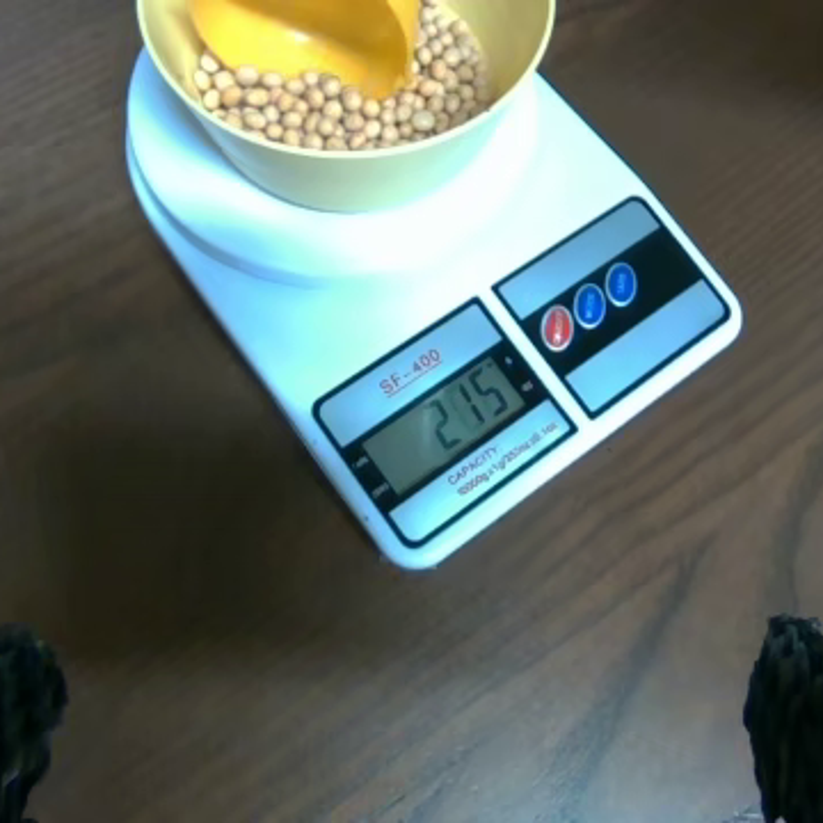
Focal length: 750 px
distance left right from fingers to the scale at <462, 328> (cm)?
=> 1.8 centimetres to the right
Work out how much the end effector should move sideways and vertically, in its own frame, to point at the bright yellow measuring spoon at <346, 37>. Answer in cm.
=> 2.0 centimetres to the left and 7.6 centimetres up
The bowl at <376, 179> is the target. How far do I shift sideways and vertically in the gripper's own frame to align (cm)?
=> 0.9 centimetres to the left and 3.9 centimetres up
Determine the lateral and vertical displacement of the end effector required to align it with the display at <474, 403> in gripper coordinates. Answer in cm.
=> 2.1 centimetres to the right and 3.1 centimetres down
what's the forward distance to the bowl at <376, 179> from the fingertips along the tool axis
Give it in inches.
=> 5.7 inches
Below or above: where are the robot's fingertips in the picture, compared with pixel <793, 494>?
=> below
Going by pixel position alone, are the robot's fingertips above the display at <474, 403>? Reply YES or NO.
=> NO
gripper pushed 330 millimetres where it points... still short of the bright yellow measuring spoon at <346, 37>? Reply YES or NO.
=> NO
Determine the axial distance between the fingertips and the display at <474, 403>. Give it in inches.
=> 5.7 inches
